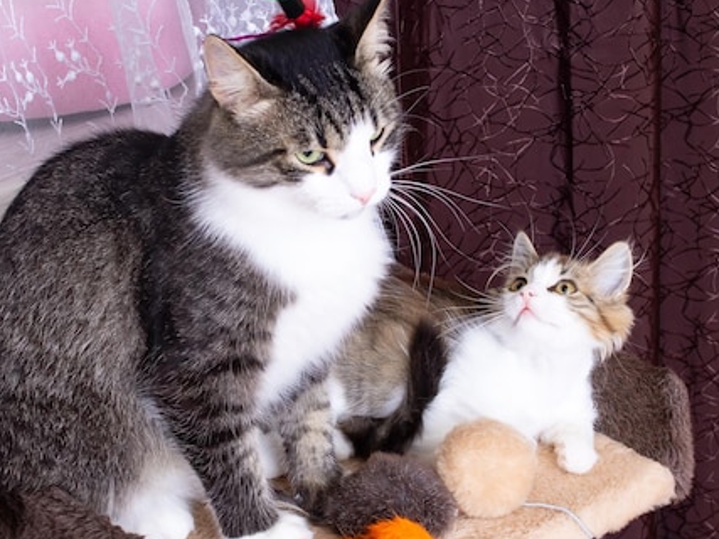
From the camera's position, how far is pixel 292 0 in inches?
45.1

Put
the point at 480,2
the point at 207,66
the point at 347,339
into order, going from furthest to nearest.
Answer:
the point at 480,2, the point at 347,339, the point at 207,66

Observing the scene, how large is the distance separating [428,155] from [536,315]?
474mm

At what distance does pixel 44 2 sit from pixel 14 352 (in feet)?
1.47

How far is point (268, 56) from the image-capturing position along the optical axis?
1.10 metres

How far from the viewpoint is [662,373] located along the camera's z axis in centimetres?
142

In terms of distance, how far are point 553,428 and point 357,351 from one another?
267 mm

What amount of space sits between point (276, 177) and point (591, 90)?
0.72m

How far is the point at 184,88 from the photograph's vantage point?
150cm

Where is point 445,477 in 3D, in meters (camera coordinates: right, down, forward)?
(0.09, 0.23, 1.19)

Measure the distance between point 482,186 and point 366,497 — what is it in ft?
2.34

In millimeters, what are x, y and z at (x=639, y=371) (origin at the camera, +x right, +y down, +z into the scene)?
(371, 135, 1439)

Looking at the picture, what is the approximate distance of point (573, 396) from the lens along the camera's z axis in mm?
1347

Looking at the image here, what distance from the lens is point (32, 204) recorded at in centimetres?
121

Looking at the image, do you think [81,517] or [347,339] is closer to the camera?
[81,517]

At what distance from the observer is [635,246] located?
1.69m

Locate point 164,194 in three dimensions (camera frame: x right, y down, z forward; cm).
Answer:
(-21, -8, 117)

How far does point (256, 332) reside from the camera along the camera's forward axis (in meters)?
1.13

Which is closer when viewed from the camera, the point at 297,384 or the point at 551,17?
the point at 297,384

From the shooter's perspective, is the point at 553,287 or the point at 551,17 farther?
the point at 551,17

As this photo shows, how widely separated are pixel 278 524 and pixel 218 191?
0.36 metres

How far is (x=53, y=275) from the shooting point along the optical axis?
3.87ft

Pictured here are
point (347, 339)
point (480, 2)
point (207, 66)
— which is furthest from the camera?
point (480, 2)
